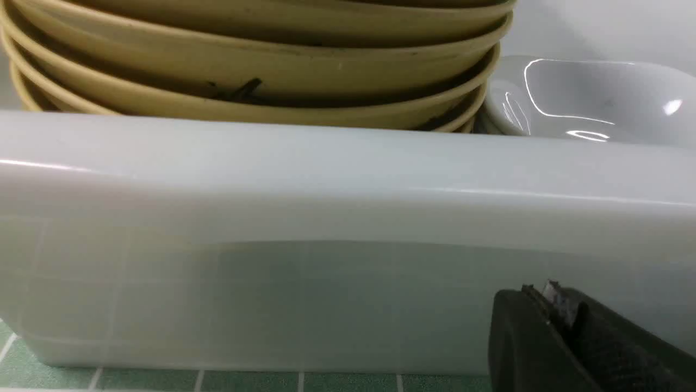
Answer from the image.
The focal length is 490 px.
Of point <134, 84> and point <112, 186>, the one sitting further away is point <134, 84>.
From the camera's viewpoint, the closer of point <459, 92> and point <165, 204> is point <165, 204>.
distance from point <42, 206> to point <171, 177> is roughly 3.0 cm
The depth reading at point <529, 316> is 10.0 cm.
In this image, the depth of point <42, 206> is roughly 10.8 cm.
